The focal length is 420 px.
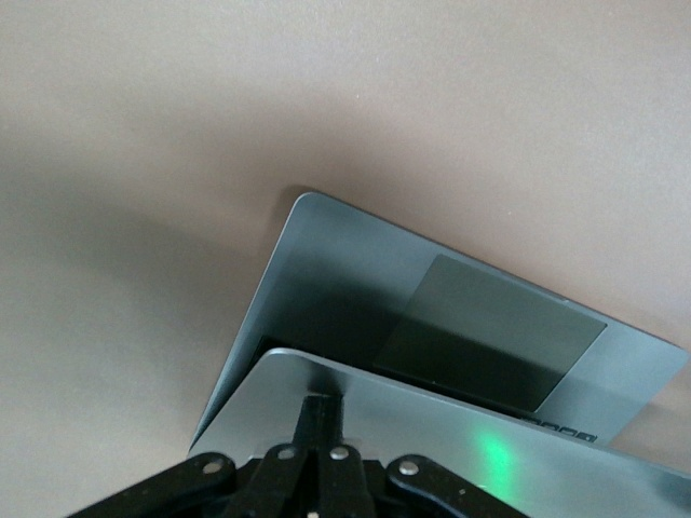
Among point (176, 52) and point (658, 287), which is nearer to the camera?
point (176, 52)

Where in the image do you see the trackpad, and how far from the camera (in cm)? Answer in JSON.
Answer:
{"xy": [486, 325], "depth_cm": 26.3}

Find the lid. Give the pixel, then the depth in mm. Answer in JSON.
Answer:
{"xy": [455, 432], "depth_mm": 196}

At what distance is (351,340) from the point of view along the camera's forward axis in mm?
256

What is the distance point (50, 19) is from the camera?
0.564ft

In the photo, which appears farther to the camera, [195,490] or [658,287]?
[658,287]

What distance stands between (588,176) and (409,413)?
0.534ft

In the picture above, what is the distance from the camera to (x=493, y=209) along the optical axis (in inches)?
9.18

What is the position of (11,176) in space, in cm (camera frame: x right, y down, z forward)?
(-16.1, -4.2, 19.8)

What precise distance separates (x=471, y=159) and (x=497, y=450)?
0.487 ft

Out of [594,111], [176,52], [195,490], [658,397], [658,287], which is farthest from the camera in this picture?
[658,397]

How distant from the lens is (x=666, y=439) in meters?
0.344

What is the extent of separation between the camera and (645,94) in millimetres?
213

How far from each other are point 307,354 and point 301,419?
0.103 feet

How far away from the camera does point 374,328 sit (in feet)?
0.832

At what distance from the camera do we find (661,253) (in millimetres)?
259

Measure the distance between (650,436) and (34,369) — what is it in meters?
0.452

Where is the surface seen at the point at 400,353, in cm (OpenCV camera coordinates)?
(3.2, 5.7, 26.4)

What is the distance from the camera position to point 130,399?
26.6 cm
